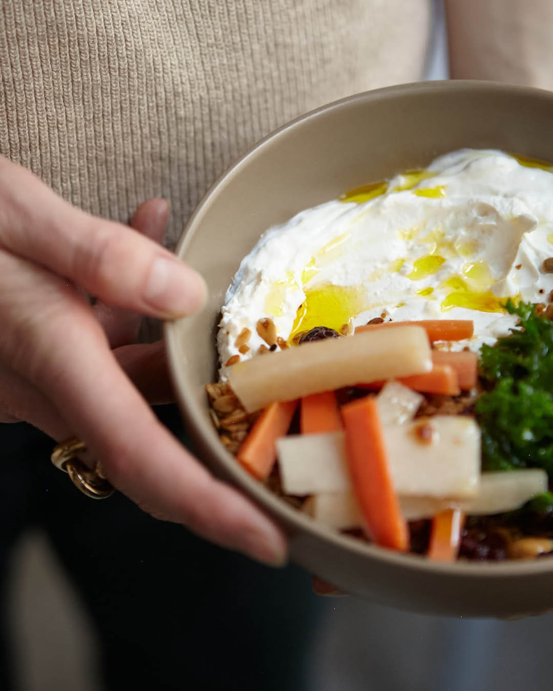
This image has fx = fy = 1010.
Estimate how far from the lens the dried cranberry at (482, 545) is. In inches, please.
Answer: 9.6 in.
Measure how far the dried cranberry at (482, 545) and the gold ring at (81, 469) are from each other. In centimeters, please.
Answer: 11.9 cm.
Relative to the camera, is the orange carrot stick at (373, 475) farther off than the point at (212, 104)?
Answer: No.
